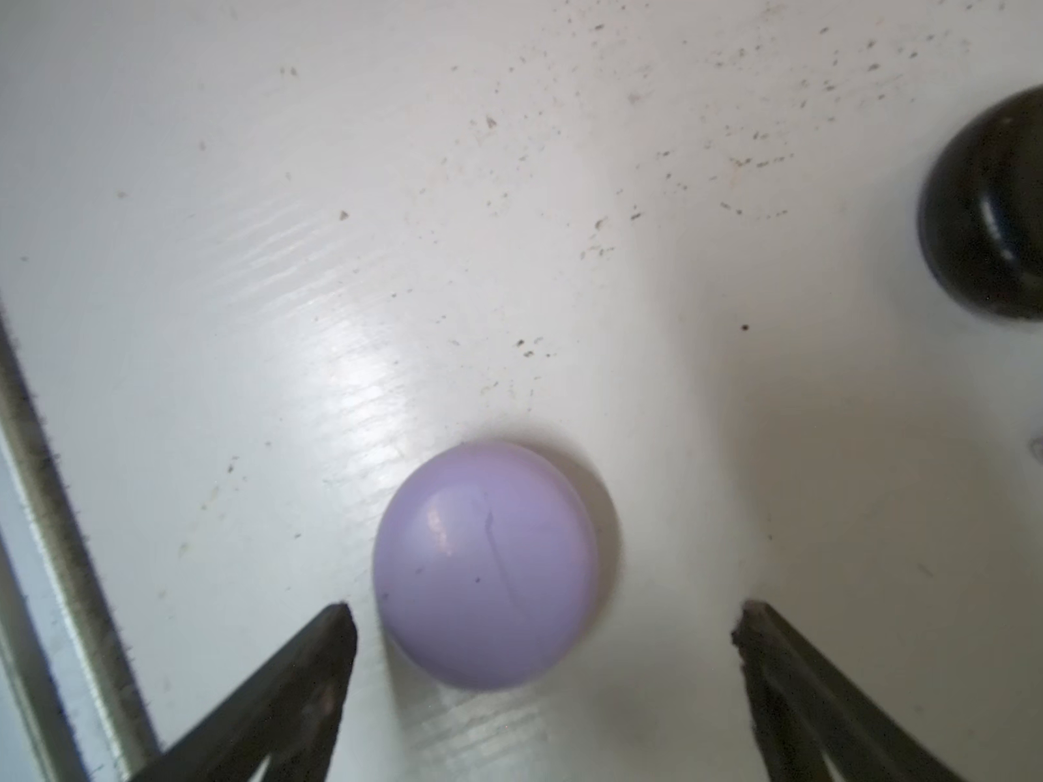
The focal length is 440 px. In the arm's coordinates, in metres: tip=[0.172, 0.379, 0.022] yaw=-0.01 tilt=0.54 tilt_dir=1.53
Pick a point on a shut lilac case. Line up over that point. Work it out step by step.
Shut lilac case: at (489, 565)
Going straight down, the gripper lands at: (541, 629)
Error right in the image ≈ -0.010 m
Error up in the image ≈ 0.015 m
Image right, in the arm's axes = (cos(yaw), sin(yaw)) = (cos(-0.01), sin(-0.01)) = (1.000, -0.010)
Image up, in the arm's axes = (-sin(yaw), cos(yaw)) = (0.010, 1.000)
Move = error right * image right + error up * image up = -0.010 * (1.000, -0.010) + 0.015 * (0.010, 1.000) = (-0.010, 0.015) m
Goal = tip + move = (0.172, 0.379) + (-0.010, 0.015) = (0.162, 0.394) m
Length of the move = sqrt((-0.010)^2 + 0.015^2) = 0.018 m
Lined up already (within 0.02 m)? 0.018 < 0.02, so yes
